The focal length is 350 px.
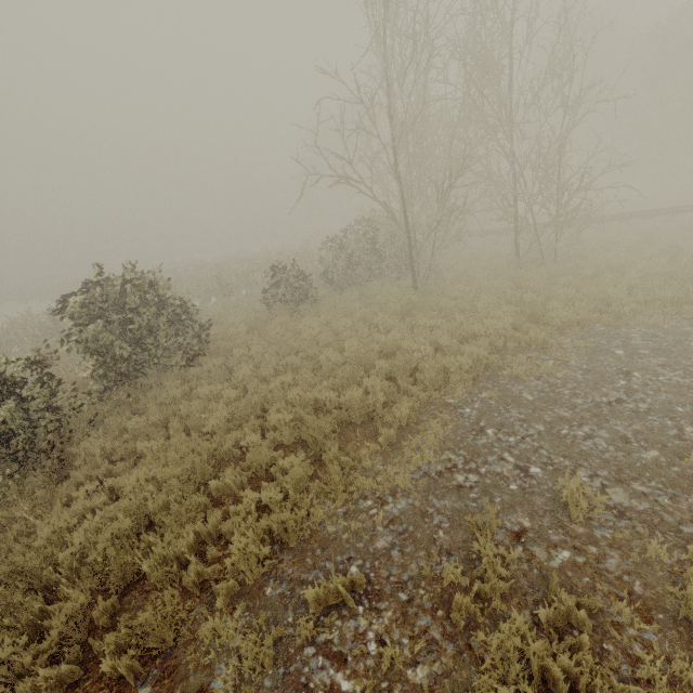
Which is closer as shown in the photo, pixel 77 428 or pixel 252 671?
pixel 252 671

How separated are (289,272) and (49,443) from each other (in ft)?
32.0

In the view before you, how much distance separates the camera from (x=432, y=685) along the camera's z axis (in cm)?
317

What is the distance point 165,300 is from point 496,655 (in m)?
10.9

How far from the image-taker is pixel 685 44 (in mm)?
21906

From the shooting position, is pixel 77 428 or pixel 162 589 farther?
pixel 77 428

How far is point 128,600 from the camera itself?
14.6 feet

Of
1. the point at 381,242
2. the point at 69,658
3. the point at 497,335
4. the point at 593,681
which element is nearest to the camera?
the point at 593,681

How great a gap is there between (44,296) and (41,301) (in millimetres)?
1309

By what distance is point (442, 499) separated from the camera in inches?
198

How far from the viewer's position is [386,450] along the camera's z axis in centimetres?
620

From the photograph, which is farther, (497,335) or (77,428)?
(497,335)

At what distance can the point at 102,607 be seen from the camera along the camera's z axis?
4.21m

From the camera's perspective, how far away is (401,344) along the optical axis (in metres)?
9.62

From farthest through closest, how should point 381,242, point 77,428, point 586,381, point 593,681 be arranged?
point 381,242
point 77,428
point 586,381
point 593,681

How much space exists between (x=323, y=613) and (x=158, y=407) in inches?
252

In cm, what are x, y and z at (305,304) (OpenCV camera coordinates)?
(-169, -174, 1445)

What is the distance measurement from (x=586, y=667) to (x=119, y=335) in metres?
11.0

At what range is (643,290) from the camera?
33.4ft

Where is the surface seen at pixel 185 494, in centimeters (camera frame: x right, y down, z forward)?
(-250, 229, 538)

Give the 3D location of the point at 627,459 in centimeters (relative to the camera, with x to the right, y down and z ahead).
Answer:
(415, 167, 511)
